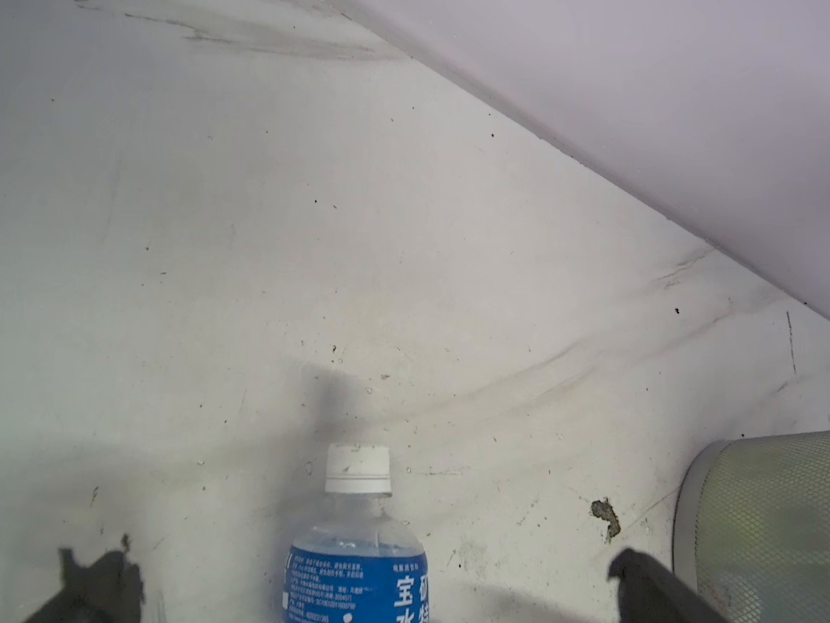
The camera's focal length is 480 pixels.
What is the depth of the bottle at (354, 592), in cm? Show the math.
Physical size ≈ 6.1 cm
Edges: (283, 591), (429, 595)
Size in pixels = √((429 - 283)² + (595 - 591)²) = 146 px
Distance = focal length · physical size / size in pixels = 480 · 6.1 / 146 = 20.1 cm
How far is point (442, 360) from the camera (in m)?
0.305
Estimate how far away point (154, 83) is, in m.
0.260
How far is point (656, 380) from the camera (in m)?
0.405
